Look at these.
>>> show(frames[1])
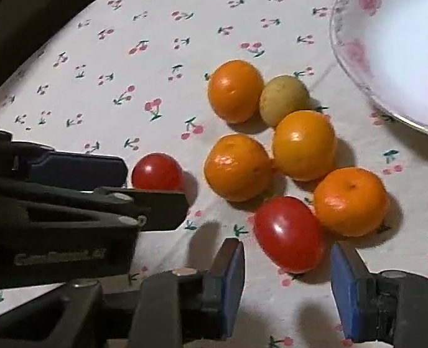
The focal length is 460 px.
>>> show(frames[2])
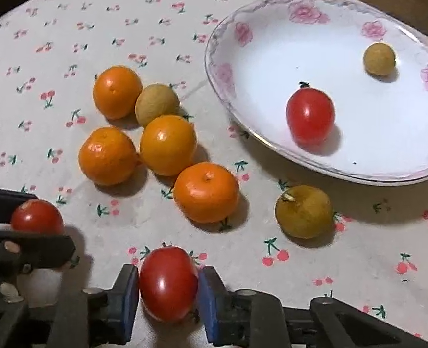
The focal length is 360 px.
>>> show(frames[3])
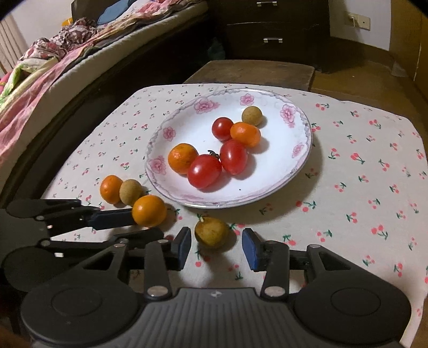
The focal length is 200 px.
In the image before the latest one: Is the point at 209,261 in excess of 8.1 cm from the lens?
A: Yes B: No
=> A
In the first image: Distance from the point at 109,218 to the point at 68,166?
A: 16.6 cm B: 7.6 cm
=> B
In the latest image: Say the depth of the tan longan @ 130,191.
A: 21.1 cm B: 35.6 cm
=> A
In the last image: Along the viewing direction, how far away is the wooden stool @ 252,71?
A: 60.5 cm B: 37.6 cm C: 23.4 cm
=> B
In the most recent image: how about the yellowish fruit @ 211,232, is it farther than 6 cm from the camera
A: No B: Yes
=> B
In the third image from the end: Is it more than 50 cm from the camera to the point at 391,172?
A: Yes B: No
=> B
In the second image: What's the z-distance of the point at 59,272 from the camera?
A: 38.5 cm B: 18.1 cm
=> B
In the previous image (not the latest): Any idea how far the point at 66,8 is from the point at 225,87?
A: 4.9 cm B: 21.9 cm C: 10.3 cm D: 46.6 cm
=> B
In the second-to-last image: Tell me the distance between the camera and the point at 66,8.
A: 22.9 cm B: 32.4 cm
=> B
